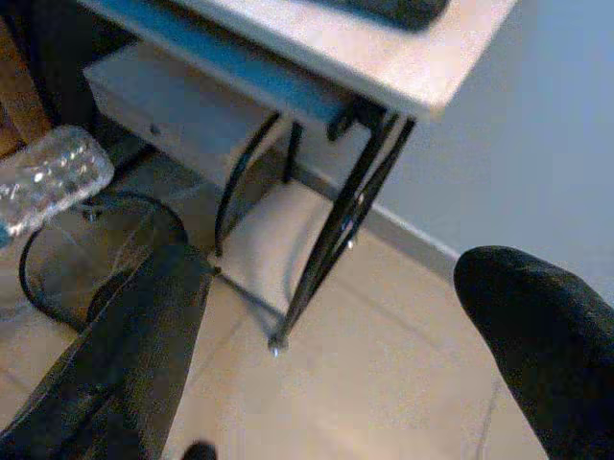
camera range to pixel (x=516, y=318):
0.079 m.
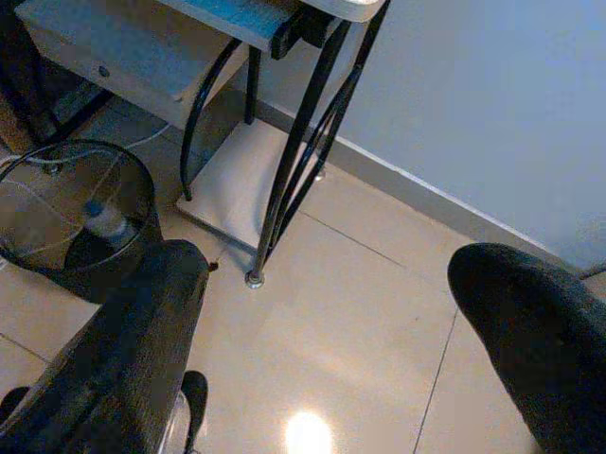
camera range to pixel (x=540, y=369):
0.071 m.
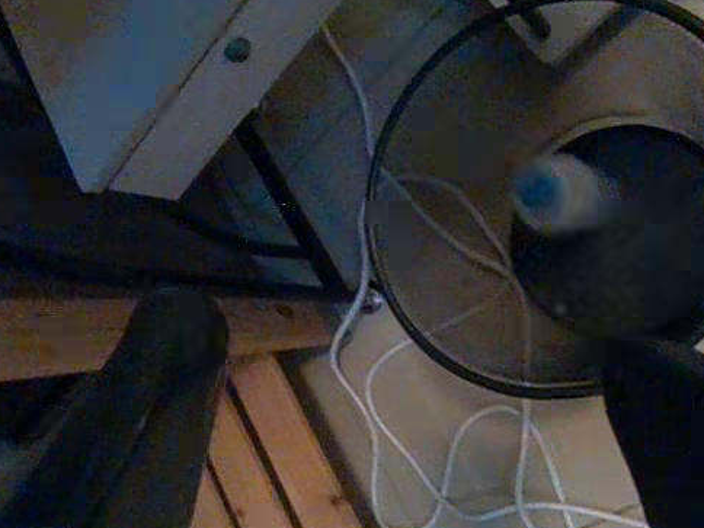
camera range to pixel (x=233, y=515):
0.727 m.
